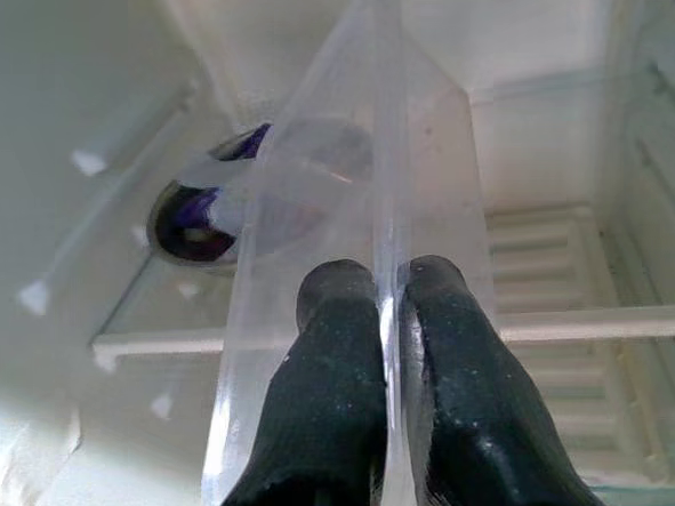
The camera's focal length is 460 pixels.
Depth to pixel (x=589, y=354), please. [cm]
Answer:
It's roughly 33.5 cm from the lens.
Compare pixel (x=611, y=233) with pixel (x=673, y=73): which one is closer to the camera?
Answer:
I'd say pixel (x=673, y=73).
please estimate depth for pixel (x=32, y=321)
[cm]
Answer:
24.4 cm.
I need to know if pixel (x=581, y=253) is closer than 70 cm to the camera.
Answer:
Yes.
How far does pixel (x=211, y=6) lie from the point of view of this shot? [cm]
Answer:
Estimated at 35.6 cm.
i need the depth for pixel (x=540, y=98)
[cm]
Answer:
It's 35.9 cm away.
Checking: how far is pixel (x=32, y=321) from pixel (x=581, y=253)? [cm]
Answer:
It comes to 40.2 cm.
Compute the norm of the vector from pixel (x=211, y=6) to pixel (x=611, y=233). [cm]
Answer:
I get 38.4 cm.
